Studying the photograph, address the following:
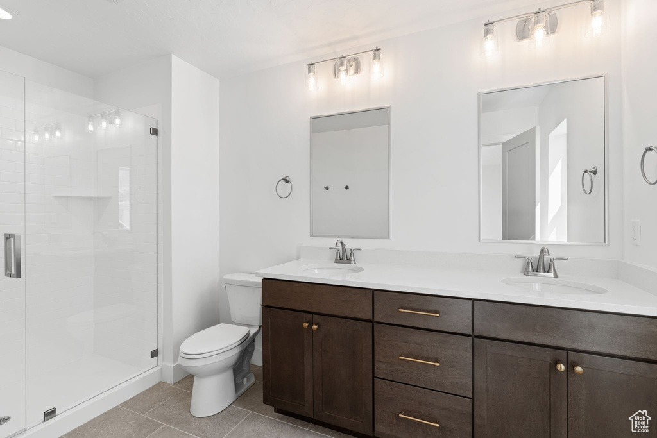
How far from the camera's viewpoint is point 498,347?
4.39ft

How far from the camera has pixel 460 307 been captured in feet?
4.61

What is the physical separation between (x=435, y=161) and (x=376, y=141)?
42cm

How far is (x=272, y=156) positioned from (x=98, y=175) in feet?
3.96

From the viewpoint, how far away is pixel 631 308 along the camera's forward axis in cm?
115

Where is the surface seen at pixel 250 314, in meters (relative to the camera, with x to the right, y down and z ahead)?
(-0.59, 0.72, 2.35)

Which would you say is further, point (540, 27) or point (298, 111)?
point (298, 111)

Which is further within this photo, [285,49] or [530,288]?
[285,49]

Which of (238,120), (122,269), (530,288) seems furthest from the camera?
(238,120)

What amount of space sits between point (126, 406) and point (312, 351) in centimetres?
136

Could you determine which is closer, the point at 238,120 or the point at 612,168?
the point at 612,168

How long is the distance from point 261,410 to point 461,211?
1.79 metres

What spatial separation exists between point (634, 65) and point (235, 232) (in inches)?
107

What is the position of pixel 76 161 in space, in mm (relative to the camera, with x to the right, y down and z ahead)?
(-1620, -372, 1994)

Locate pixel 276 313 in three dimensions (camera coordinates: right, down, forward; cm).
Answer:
(-30, 55, 181)

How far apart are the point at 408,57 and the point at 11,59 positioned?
2821mm

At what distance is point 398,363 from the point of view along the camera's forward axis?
1518mm

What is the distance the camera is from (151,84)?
7.90ft

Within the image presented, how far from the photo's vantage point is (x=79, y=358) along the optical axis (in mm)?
1981

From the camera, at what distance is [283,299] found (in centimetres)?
179

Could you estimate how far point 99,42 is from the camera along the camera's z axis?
2.16m

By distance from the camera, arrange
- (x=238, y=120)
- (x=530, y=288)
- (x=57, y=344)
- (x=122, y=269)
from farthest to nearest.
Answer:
(x=238, y=120)
(x=122, y=269)
(x=57, y=344)
(x=530, y=288)

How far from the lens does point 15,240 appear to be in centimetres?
167
